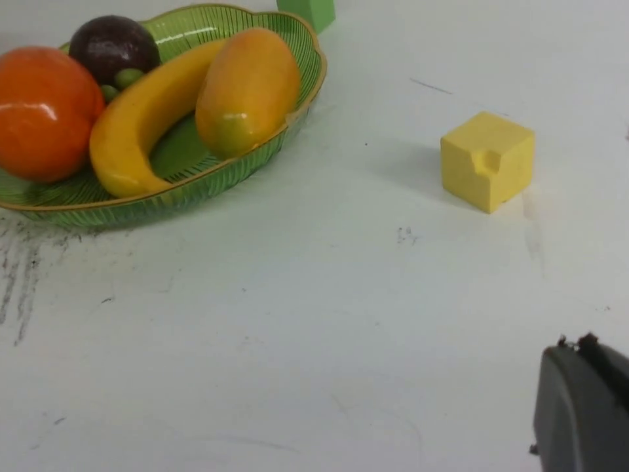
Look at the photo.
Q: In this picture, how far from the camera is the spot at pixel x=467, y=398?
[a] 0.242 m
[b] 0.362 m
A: [a] 0.242 m
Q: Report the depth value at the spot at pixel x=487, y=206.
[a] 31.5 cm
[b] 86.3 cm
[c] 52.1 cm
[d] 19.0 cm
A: [a] 31.5 cm
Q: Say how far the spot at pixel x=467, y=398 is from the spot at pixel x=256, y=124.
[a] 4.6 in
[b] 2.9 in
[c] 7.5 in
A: [c] 7.5 in
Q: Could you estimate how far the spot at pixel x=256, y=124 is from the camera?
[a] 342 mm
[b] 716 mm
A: [a] 342 mm
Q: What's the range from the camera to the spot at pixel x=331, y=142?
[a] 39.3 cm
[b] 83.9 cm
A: [a] 39.3 cm
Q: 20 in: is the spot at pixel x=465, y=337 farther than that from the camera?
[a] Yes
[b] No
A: [b] No
